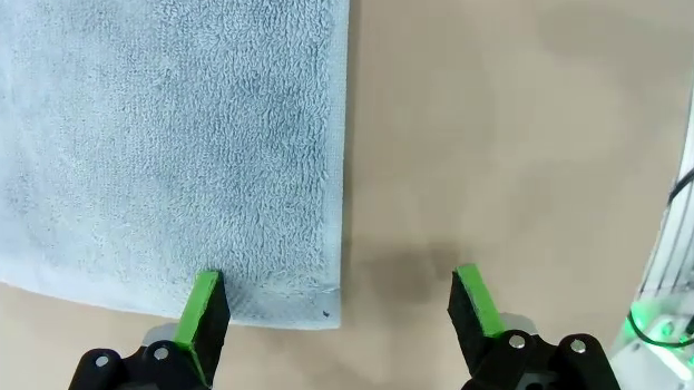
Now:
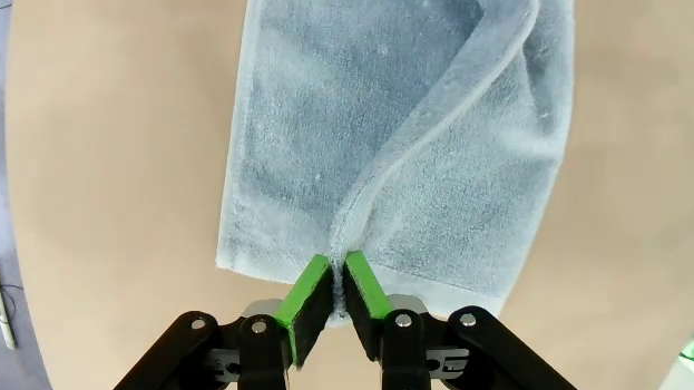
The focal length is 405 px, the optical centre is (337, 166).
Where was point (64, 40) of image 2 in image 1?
out of view
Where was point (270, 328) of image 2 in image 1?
on the gripper
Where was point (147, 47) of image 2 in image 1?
out of view
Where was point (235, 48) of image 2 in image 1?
out of view
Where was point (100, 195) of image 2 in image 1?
out of view
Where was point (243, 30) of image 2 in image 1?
out of view
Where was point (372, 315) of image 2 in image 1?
on the gripper
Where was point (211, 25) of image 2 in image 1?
out of view
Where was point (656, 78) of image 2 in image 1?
out of view
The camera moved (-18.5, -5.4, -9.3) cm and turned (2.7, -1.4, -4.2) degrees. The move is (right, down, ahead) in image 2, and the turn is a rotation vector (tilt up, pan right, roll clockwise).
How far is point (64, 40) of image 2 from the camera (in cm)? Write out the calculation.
Match in image 1: out of view, so can't triangulate
Depth by eye ≈ 20.8 cm
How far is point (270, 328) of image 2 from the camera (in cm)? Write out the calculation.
Match in image 1: it moves with the camera, so can't triangulate
Depth by eye ≈ 10.2 cm
